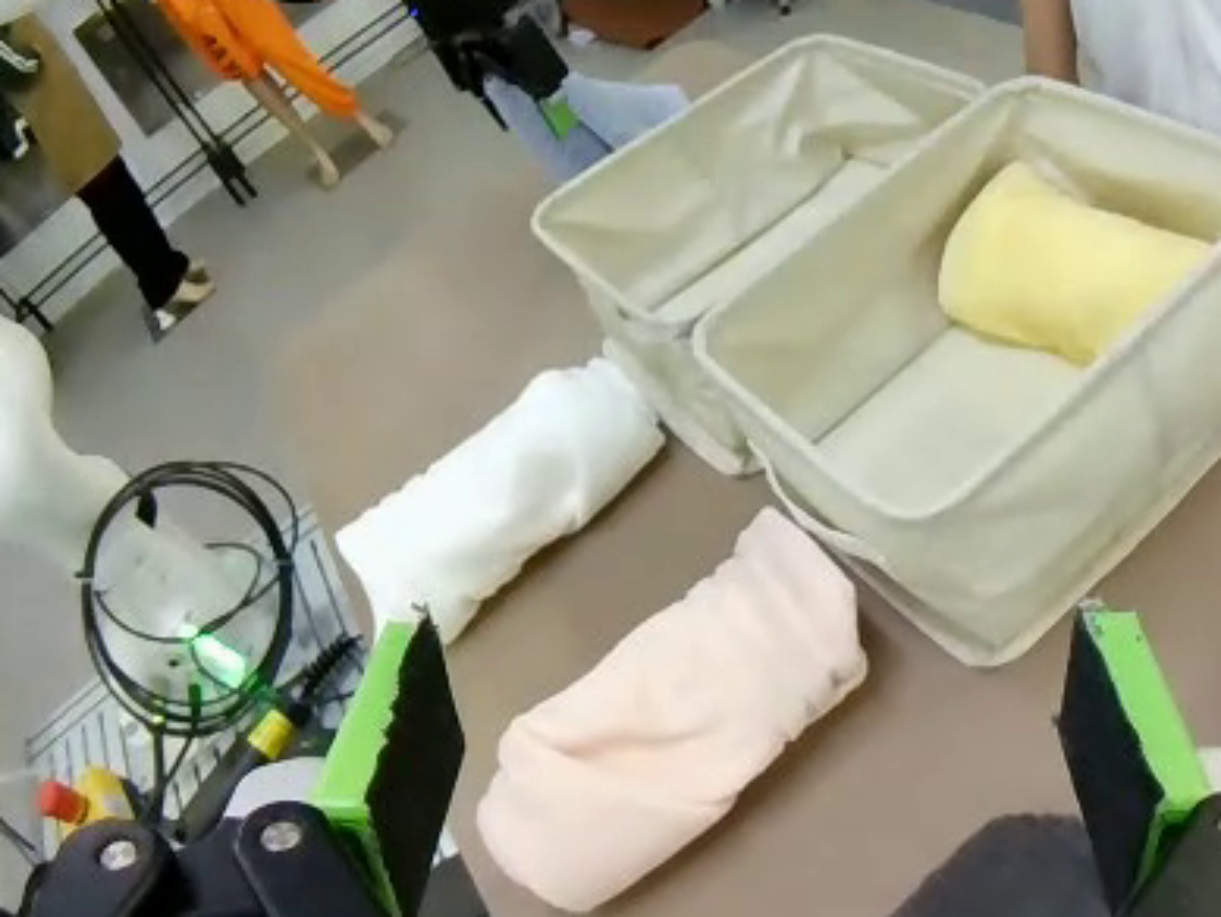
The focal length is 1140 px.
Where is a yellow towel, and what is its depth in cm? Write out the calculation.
Pixel: (1053, 271)
Edge pixels: (1034, 346), (1094, 207)
Size in the image = √((1094 − 1034)² + (346 − 207)²) = 151 px
Physical size ≈ 9.1 cm
Distance = focal length × physical size ÷ size in the image = 1140 × 9.1 ÷ 151 = 68.7 cm
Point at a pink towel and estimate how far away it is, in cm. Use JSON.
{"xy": [632, 758], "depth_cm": 53.2}
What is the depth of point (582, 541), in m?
0.75
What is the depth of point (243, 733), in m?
0.90
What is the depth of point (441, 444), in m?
0.89
